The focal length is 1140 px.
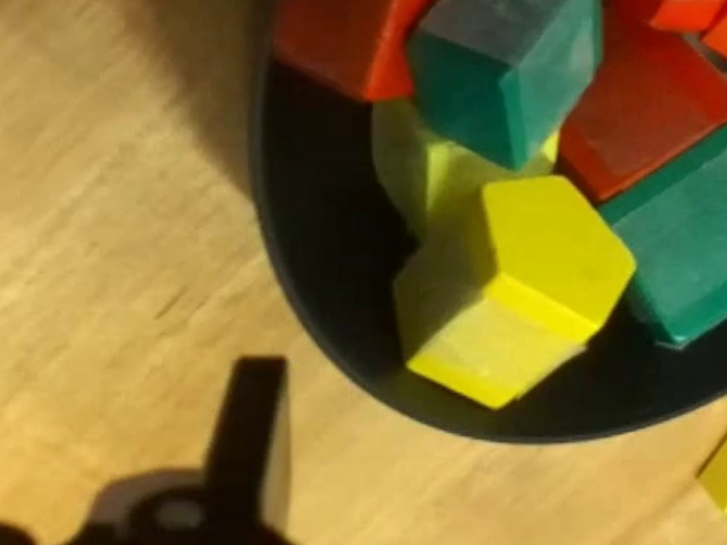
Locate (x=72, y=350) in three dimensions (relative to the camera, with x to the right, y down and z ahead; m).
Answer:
(-0.072, 0.019, 0.284)

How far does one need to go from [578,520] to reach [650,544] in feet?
0.13

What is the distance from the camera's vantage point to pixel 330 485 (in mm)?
337

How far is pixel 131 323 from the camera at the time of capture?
0.29 meters

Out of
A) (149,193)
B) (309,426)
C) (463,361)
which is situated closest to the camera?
(463,361)

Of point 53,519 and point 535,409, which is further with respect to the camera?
point 53,519

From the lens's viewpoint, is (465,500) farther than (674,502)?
No

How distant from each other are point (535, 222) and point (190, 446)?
12.5cm

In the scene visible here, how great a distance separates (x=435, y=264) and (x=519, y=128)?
0.04 meters

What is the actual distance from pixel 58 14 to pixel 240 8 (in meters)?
0.04

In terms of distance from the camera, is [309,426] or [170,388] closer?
[170,388]

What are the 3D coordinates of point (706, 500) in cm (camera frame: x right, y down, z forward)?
(12.2, 8.2, 40.1)

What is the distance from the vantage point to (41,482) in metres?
0.30

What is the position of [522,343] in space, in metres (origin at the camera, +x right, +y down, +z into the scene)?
(0.034, 0.015, 0.241)

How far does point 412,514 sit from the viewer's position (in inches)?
13.99

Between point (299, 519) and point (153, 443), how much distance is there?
57 millimetres

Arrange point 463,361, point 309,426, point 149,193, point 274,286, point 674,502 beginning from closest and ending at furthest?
1. point 463,361
2. point 149,193
3. point 274,286
4. point 309,426
5. point 674,502

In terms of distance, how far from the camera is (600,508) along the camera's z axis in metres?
0.38

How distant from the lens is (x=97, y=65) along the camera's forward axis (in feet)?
0.82

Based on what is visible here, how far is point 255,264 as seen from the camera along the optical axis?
0.947 ft

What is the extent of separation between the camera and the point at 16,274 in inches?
10.58

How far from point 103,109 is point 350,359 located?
8.0cm

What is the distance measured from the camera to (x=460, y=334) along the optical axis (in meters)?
0.24
